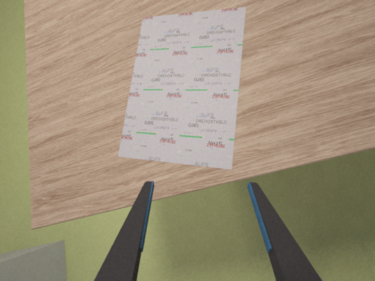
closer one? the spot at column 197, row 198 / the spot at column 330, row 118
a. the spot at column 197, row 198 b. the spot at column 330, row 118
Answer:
b.
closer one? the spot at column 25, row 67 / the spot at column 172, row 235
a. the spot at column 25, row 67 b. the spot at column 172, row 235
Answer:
b.
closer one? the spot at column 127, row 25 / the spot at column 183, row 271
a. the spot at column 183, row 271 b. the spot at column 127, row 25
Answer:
b.
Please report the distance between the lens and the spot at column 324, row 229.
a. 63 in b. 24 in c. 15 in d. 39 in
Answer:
d.
